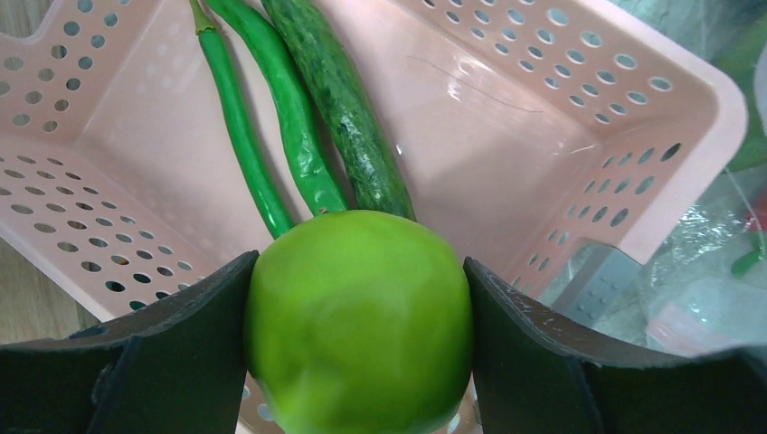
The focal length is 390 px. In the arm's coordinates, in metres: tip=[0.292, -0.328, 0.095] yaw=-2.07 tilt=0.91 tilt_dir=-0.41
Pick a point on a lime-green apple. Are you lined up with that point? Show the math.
Lime-green apple: pixel (359, 316)
Going straight down, the gripper lands at: (366, 265)
Offset right in the picture ≈ 0.006 m
Offset up in the picture ≈ -0.008 m
Picture right, in the arm's axes = (cos(yaw), sin(yaw)) = (cos(-2.07), sin(-2.07)) = (-0.479, -0.878)
Picture up, in the arm's axes = (-sin(yaw), cos(yaw)) = (0.878, -0.479)
Move = offset right × picture right + offset up × picture up = 0.006 × (-0.479, -0.878) + (-0.008) × (0.878, -0.479) = (-0.010, -0.001) m
New position = tip + move = (0.292, -0.328) + (-0.010, -0.001) = (0.282, -0.329) m
Distance to move = √((-0.010)² + (-0.001)²) = 0.010 m
Lined up (within 0.02 m)? 0.010 < 0.02, so yes
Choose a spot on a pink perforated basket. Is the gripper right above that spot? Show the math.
Pink perforated basket: pixel (506, 118)
Going straight down, the gripper lands at: (366, 265)
Offset right in the picture ≈ 0.065 m
Offset up in the picture ≈ 0.074 m
Picture right, in the arm's axes = (cos(yaw), sin(yaw)) = (cos(-2.07), sin(-2.07)) = (-0.479, -0.878)
Picture up, in the arm's axes = (-sin(yaw), cos(yaw)) = (0.878, -0.479)
Move = offset right × picture right + offset up × picture up = 0.065 × (-0.479, -0.878) + 0.074 × (0.878, -0.479) = (0.034, -0.093) m
New position = tip + move = (0.292, -0.328) + (0.034, -0.093) = (0.326, -0.421) m
Distance to move = √(0.034² + (-0.093)²) = 0.099 m
Lined up (within 0.02 m)? 0.099 ≥ 0.02, so no
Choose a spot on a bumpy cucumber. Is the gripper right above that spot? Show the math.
Bumpy cucumber: pixel (348, 108)
Going straight down, the gripper lands at: (366, 265)
Offset right in the picture ≈ -0.017 m
Offset up in the picture ≈ 0.073 m
Picture right, in the arm's axes = (cos(yaw), sin(yaw)) = (cos(-2.07), sin(-2.07)) = (-0.479, -0.878)
Picture up, in the arm's axes = (-sin(yaw), cos(yaw)) = (0.878, -0.479)
Move = offset right × picture right + offset up × picture up = -0.017 × (-0.479, -0.878) + 0.073 × (0.878, -0.479) = (0.072, -0.020) m
New position = tip + move = (0.292, -0.328) + (0.072, -0.020) = (0.364, -0.348) m
Distance to move = √(0.072² + (-0.020)²) = 0.075 m
Lined up (within 0.02 m)? 0.075 ≥ 0.02, so no
